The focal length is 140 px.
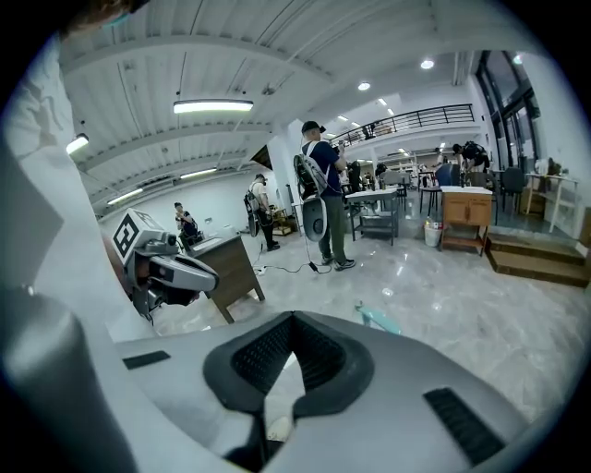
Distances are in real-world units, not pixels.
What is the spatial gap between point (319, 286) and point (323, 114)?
447.6 centimetres

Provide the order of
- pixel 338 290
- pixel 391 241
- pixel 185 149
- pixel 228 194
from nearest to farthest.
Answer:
pixel 338 290
pixel 391 241
pixel 185 149
pixel 228 194

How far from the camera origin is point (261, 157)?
14.462ft

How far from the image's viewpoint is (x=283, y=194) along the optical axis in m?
3.882

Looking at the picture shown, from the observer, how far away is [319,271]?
1.710 m

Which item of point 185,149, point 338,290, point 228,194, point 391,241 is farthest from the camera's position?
point 228,194

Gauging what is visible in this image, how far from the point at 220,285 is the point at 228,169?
5.263 metres

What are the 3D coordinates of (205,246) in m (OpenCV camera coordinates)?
(-0.822, 0.022, 1.155)

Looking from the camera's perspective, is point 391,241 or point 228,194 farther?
point 228,194

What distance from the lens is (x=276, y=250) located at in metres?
2.709

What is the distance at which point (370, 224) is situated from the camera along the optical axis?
224.4cm

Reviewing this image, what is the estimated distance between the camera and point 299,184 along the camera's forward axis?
55.06 inches

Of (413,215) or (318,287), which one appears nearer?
(318,287)

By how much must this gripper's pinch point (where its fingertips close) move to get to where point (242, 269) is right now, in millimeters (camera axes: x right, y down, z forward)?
(-482, 183, 1133)

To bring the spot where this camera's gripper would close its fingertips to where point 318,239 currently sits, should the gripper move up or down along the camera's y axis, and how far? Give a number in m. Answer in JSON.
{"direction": "up", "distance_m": 0.093}

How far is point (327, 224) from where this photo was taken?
1550 mm

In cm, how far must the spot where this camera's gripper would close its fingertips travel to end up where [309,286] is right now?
142.9

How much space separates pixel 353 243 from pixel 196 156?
178.59 inches

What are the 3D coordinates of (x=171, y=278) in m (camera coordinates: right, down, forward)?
(-0.176, 0.049, 0.158)

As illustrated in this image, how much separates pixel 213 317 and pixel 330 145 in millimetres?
2128

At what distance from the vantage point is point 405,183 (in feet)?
7.018

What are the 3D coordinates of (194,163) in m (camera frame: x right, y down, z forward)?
(-2.865, -2.271, 3.154)

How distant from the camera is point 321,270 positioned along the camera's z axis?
1.707m

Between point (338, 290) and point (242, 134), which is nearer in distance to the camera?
point (338, 290)

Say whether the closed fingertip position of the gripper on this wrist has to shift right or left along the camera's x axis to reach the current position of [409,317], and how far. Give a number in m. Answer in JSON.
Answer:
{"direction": "right", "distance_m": 0.840}

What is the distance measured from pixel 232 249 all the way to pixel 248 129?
299.7 cm

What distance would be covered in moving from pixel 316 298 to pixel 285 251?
1393 mm
